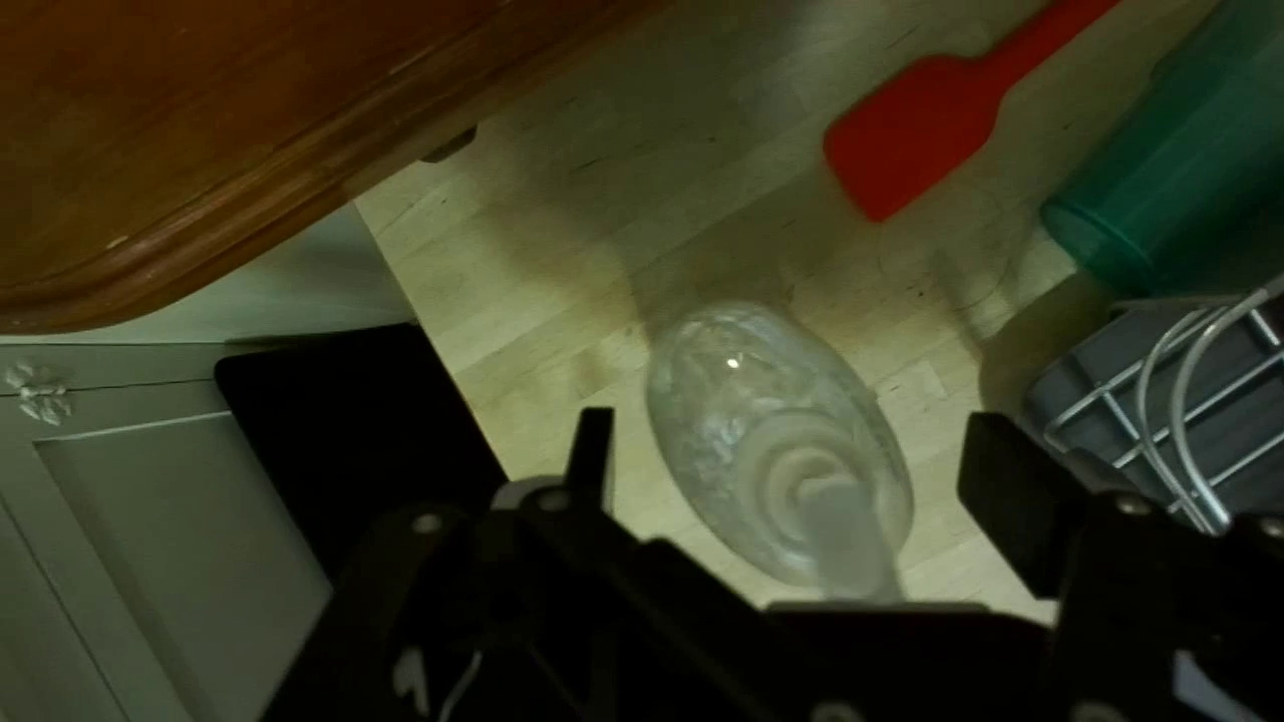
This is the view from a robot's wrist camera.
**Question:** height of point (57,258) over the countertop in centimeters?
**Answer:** 16.1

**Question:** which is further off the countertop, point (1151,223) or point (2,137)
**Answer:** point (2,137)

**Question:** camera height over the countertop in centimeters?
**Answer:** 39.6

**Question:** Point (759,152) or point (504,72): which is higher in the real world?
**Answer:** point (504,72)

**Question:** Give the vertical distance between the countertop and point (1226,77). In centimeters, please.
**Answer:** 6.5

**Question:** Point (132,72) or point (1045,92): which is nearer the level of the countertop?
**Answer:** point (1045,92)

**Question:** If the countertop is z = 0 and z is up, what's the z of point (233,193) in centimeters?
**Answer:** 15.6

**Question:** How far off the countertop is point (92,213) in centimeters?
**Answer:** 16.1

